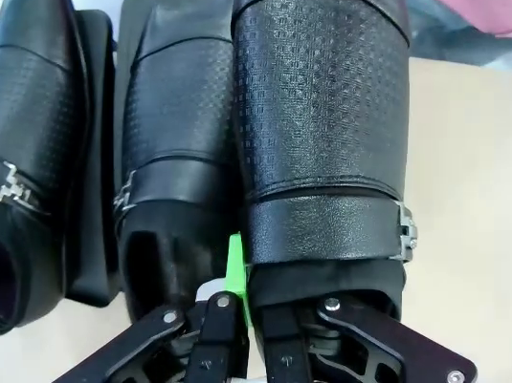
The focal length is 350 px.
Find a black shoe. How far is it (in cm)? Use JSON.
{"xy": [322, 38], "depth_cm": 11.3}
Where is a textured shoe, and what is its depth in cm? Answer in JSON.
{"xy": [11, 172], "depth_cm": 18.0}
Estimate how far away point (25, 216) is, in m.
0.185
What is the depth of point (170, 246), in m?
0.159
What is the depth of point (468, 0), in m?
0.348
